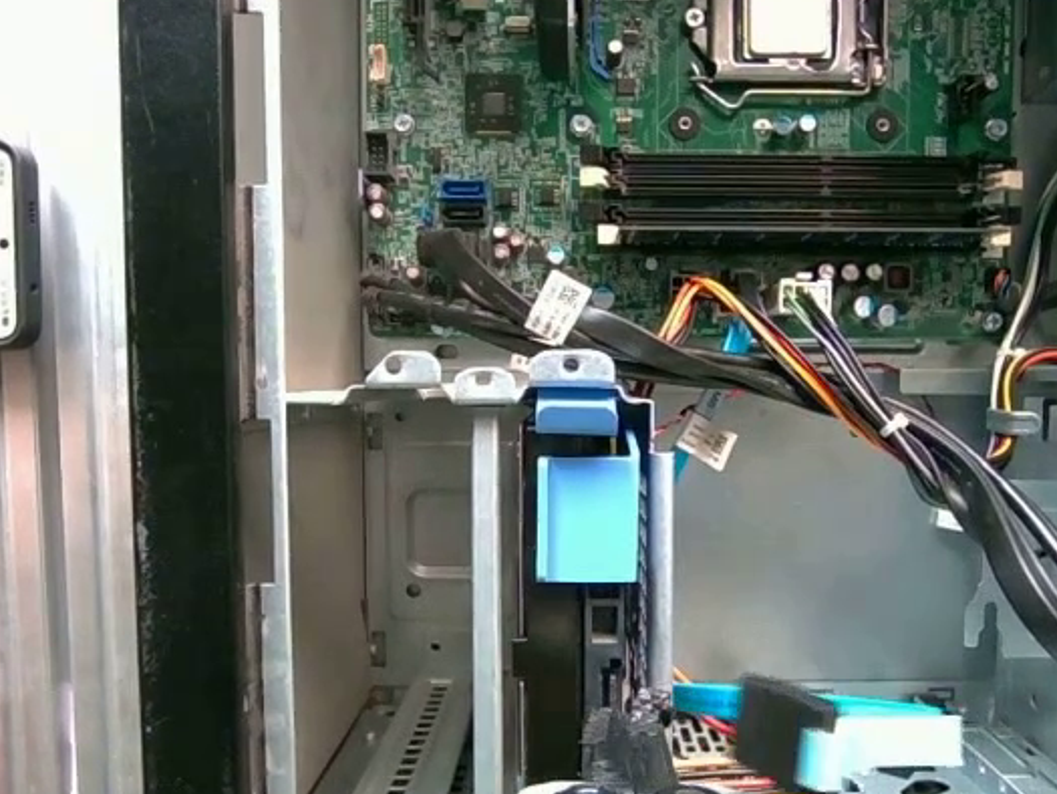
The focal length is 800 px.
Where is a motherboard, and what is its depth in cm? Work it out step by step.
Location: (774, 117)
Endpoints: (365, 142), (1011, 142)
Span in pixels = 1011 − 365 = 646 px
Real span ≈ 24.2 cm
Depth = focal length × real span / span in pixels = 800 × 24.2 / 646 = 30.0 cm
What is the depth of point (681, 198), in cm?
29.3
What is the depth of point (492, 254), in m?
0.295
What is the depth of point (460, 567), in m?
0.320
